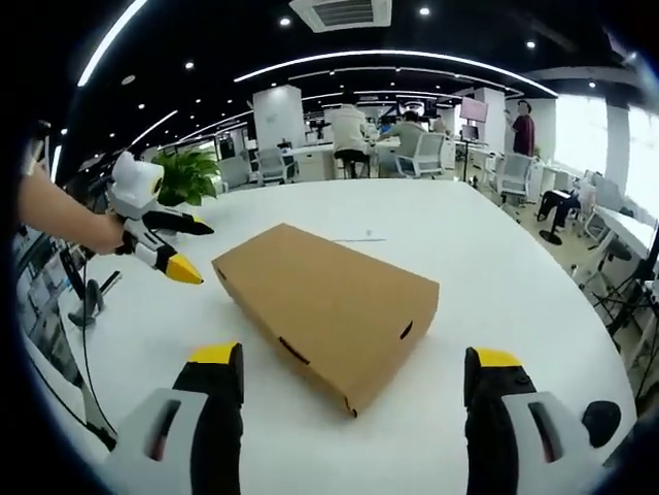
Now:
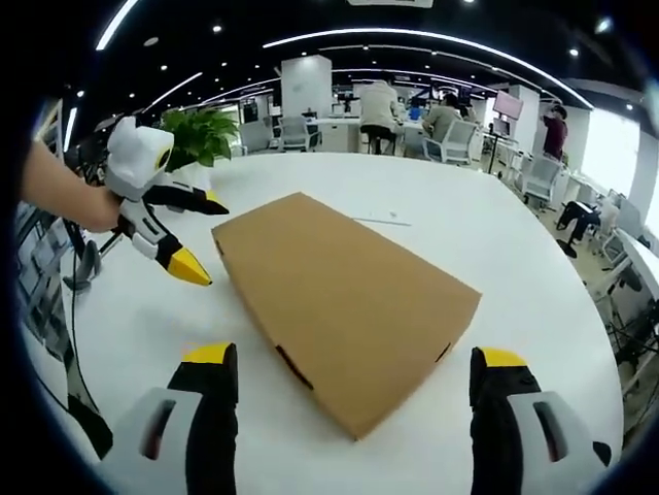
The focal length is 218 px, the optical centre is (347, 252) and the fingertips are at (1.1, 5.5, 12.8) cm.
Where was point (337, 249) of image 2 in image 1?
[318, 265]
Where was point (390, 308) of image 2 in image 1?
[364, 303]
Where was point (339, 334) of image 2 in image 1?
[325, 324]
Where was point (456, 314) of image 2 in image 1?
[422, 303]
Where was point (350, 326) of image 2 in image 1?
[333, 318]
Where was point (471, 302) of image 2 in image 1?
[433, 292]
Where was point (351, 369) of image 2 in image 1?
[337, 347]
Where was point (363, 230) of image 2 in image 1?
[340, 248]
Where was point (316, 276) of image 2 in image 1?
[304, 287]
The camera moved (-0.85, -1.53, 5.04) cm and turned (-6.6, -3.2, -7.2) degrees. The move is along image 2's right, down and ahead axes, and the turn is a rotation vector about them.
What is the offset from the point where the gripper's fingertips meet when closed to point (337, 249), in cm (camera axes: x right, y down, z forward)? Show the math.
Same point in image 1: (318, 265)
Lens distortion: too large to triangulate
Depth ≈ 21.8 cm
Right of the camera = (x − centre x) × depth / focal length = (337 − 347) × 21.8 / 218 = -1.0 cm
Down from the camera = (y − centre y) × depth / focal length = (249 − 252) × 21.8 / 218 = -0.3 cm
From the fingertips = (right, down, depth) − fingertips = (-1.0, -0.3, 21.8) − (1.1, 5.5, 12.8) = (-2.1, -5.8, 9.0) cm
If I closed now, would that point be between the fingertips? no
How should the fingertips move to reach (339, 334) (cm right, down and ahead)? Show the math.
Same point in image 1: (325, 324)
Lens distortion: small
Without the rotation = (325, 324) rotated by (6.6, 3.2, 7.2) degrees = (331, 294)
Shift in y = 294 − 334 = -40 px
Pixels from centre = 294 − 252 = 42 px
Depth = (focal length × move down − pixels from centre × move ahead) / shift = (218 × (-1.53) − 42 × 5.04) / (-40) = (-333.54 − 211.68) / (-40) = -545.22 / (-40) = 13.6 cm
Right of the camera ≈ -0.5 cm
Down from the camera ≈ 5.5 cm
From the fingertips = (right, down, depth) − fingertips = (-0.5, 5.5, 13.6) − (1.1, 5.5, 12.8) = (-1.6, 0.0, 0.8) cm
If I closed now, would that point be between the fingertips? maybe
